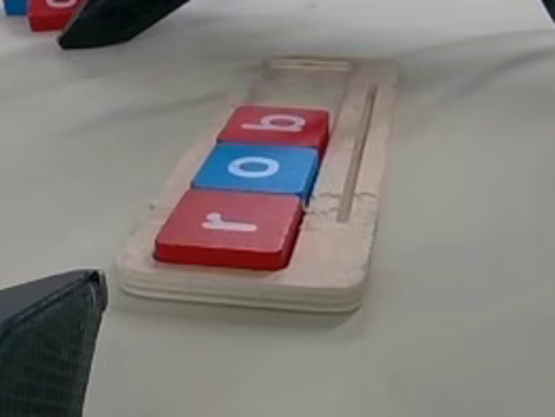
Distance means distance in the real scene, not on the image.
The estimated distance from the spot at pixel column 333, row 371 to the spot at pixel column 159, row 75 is 18.9 centimetres.
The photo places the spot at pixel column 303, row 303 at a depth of 18.6 centimetres.
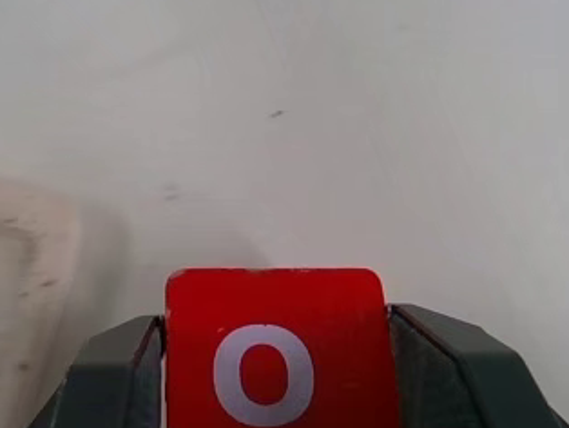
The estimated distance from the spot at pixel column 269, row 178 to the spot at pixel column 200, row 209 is 1.5 centimetres.
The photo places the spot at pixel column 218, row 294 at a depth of 10.0 centimetres.
